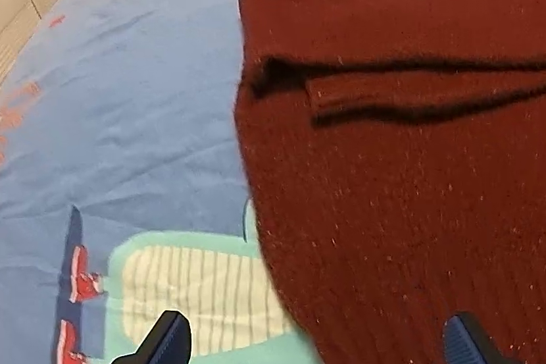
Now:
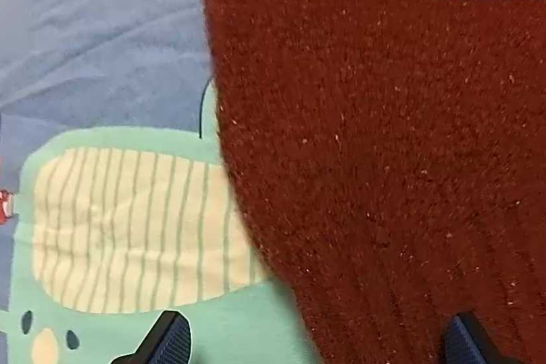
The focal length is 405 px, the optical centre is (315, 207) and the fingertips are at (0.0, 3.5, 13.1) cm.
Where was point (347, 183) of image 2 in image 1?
[340, 269]
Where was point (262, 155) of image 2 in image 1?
[287, 253]
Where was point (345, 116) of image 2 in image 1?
[338, 225]
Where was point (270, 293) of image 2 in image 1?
[296, 337]
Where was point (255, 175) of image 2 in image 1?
[284, 266]
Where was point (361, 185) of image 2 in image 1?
[350, 269]
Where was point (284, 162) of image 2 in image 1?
[301, 257]
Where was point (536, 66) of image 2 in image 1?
[470, 175]
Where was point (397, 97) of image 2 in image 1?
[372, 210]
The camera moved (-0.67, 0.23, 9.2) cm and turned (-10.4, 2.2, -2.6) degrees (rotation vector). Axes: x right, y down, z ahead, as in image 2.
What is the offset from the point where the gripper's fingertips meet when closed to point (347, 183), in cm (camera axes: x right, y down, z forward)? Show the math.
Same point in image 1: (340, 269)
Lens distortion: small
Without the rotation = (340, 269) rotated by (10.4, -2.2, 2.6) degrees = (323, 196)
Parallax in x = 323 - 347 = -24 px
Pixels from centre = 323 - 315 = 8 px
Depth = (focal length * move right - pixels from centre * move ahead) / parallax = (405 * (-0.67) - 8 * 9.2) / (-24) = (-271.35 - 73.6) / (-24) = -344.95 / (-24) = 14.4 cm
Right of the camera = (x - centre x) * depth / focal length = (347 - 315) * 14.4 / 405 = 1.1 cm
Down from the camera = (y - centre y) * depth / focal length = (183 - 207) * 14.4 / 405 = -0.9 cm
Offset = (right, down, depth) - fingertips = (1.1, -0.9, 14.4) - (0.0, 3.5, 13.1) = (1.1, -4.4, 1.3) cm
Between the fingers? no
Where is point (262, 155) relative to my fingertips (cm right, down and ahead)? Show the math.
Same point in image 1: (287, 253)
Lens distortion: small
Without the rotation = (287, 253) rotated by (10.4, -2.2, 2.6) degrees = (271, 178)
Parallax in y = 178 - 155 = 23 px
Pixels from centre = 178 - 207 = -29 px
Depth = (focal length * move down - pixels from centre * move ahead) / parallax = (405 * 0.23 - (-29) * 9.2) / 23 = (93.15 - (-266.8)) / 23 = 359.95 / 23 = 15.7 cm
Right of the camera = (x - centre x) * depth / focal length = (262 - 315) * 15.7 / 405 = -2.1 cm
Down from the camera = (y - centre y) * depth / focal length = (155 - 207) * 15.7 / 405 = -2.0 cm
Offset = (right, down, depth) - fingertips = (-2.1, -2.0, 15.7) - (0.0, 3.5, 13.1) = (-2.1, -5.5, 2.6) cm
Between the fingers? no
